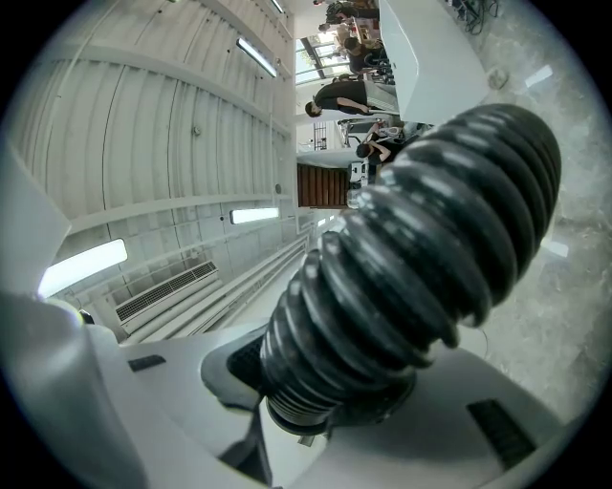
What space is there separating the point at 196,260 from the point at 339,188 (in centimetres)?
474.0

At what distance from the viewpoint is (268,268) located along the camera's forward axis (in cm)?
265.1

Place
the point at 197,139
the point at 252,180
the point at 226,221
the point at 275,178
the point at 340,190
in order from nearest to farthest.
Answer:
the point at 197,139, the point at 226,221, the point at 252,180, the point at 275,178, the point at 340,190

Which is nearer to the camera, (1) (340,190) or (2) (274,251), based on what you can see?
(2) (274,251)

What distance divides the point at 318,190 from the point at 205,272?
12.815ft

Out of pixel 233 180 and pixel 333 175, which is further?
pixel 333 175

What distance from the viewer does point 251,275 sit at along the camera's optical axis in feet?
7.616

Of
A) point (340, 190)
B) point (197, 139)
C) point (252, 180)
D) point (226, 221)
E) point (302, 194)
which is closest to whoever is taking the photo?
point (197, 139)

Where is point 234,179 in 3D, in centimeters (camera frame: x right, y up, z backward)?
(-119.3, 109.4, -206.6)

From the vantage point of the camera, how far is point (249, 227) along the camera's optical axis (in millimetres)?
2472

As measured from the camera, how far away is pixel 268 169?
2.841 m

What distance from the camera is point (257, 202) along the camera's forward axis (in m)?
2.656

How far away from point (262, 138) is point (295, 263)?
298.4cm

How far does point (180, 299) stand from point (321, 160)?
14.603 ft

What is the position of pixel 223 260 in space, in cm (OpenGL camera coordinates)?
(-131.5, -21.1, -203.7)

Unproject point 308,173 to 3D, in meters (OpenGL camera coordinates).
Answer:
(-0.008, 2.202, -4.063)

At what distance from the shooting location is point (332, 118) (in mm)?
2797

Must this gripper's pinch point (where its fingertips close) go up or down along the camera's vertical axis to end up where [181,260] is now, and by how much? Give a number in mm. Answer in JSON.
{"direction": "down", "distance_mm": 110}

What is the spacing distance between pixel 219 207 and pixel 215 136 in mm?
1063

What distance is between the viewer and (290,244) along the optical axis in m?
3.565

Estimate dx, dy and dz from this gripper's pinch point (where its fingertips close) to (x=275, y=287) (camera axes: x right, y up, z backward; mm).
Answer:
(-625, -729, -2594)

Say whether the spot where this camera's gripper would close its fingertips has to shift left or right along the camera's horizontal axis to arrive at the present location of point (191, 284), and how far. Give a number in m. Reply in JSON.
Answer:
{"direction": "left", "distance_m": 1.310}

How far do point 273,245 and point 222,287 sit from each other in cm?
169.7

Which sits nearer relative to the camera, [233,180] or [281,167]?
[233,180]

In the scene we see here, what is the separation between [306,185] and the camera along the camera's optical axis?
4135mm

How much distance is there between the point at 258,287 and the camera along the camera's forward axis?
8.267ft

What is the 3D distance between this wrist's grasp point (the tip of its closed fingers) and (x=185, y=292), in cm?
186.3
